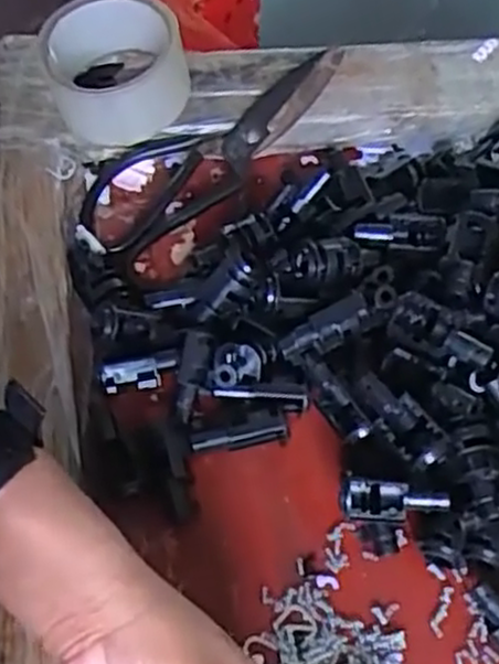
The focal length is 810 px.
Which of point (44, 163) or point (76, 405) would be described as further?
point (44, 163)

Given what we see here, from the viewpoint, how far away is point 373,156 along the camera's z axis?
0.55 meters

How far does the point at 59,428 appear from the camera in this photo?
42.6cm

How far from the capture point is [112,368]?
1.442 feet

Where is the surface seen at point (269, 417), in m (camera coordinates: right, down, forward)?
(0.011, 0.045, 0.436)

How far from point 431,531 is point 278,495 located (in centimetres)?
7.9

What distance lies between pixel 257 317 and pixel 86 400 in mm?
105

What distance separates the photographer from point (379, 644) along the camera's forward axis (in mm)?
418

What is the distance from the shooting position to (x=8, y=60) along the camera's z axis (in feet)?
1.76

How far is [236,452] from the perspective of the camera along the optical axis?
451 millimetres

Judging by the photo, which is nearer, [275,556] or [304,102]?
[275,556]

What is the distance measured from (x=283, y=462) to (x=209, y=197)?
0.17m

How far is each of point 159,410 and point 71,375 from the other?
55 millimetres

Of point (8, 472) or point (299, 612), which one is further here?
point (299, 612)

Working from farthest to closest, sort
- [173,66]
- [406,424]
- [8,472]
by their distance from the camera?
[173,66] → [406,424] → [8,472]

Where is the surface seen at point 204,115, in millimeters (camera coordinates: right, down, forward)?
(-29, -141, 517)

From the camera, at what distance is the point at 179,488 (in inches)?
16.55

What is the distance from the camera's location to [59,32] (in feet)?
1.66

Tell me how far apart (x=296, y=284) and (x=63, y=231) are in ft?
0.48

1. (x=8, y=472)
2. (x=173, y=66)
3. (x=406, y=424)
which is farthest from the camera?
(x=173, y=66)

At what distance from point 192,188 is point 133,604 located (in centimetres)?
29.3

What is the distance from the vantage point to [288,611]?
420 millimetres

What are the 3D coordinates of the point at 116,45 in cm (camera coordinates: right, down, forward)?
(-8.9, -19.2, 52.4)
